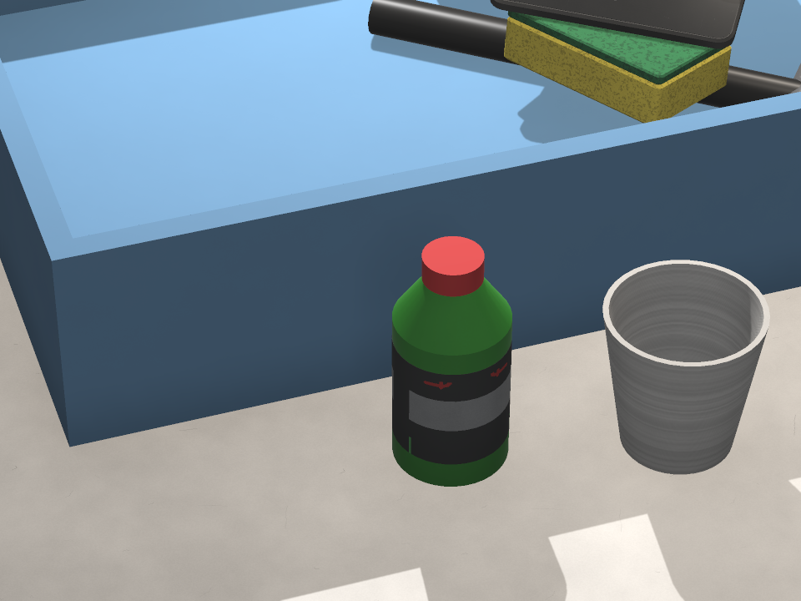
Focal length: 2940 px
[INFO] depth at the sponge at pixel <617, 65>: 1.63 meters
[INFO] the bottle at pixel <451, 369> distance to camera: 1.41 meters
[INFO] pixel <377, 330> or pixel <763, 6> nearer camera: pixel <377, 330>
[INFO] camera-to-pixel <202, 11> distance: 1.78 meters
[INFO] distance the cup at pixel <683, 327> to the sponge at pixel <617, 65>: 0.21 meters
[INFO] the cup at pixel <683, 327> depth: 1.48 meters
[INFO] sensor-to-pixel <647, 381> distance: 1.42 meters
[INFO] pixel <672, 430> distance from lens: 1.44 meters
